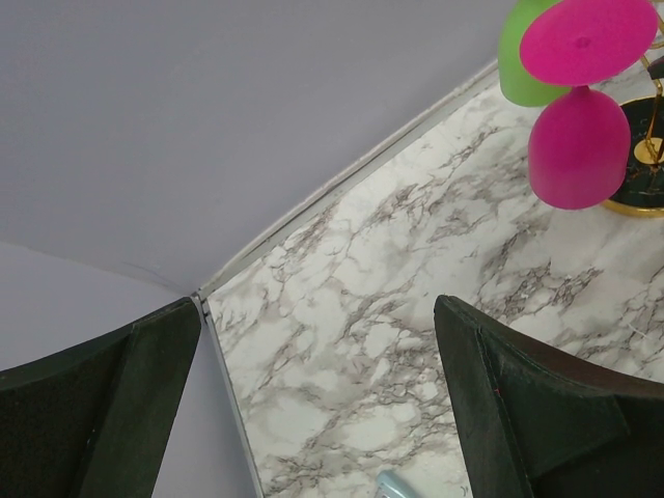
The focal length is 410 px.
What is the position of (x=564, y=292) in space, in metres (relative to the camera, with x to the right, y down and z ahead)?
(0.280, 0.046, 0.493)

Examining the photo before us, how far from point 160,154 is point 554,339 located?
22.06 inches

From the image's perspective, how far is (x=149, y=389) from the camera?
0.108 m

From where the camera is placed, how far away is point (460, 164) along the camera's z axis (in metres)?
0.616

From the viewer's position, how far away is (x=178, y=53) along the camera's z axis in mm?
462

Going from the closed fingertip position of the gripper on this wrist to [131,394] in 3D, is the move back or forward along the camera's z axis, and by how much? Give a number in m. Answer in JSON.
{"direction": "back", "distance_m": 0.051}

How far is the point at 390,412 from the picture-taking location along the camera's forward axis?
0.544m

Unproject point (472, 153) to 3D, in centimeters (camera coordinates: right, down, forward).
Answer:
(20.6, -15.3, 61.1)

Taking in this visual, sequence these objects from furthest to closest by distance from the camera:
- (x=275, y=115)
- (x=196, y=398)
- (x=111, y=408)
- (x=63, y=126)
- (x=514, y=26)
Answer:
1. (x=196, y=398)
2. (x=275, y=115)
3. (x=63, y=126)
4. (x=514, y=26)
5. (x=111, y=408)

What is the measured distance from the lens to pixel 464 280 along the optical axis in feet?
1.821

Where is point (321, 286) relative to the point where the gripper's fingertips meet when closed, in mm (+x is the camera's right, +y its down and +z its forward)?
(-17, 34, 513)

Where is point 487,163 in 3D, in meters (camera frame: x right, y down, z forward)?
(0.222, -0.134, 0.595)

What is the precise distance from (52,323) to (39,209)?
154 millimetres

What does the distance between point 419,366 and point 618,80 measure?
18.54 inches

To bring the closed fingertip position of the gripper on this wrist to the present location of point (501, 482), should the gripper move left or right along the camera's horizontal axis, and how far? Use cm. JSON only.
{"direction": "right", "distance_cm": 4.5}

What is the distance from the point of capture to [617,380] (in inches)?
2.87

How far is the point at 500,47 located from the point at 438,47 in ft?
0.710

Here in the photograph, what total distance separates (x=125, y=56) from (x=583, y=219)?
22.63 inches

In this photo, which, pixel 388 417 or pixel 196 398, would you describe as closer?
pixel 388 417

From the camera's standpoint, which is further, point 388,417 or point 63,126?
point 388,417

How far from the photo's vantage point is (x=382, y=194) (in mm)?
664

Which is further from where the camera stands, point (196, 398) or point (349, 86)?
point (196, 398)

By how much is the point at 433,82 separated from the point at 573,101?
0.375 m

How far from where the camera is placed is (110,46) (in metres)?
0.428

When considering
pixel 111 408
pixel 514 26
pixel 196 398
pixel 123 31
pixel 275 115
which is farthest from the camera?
pixel 196 398

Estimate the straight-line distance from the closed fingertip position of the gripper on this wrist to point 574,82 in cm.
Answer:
22.1

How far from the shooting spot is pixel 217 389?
692 millimetres
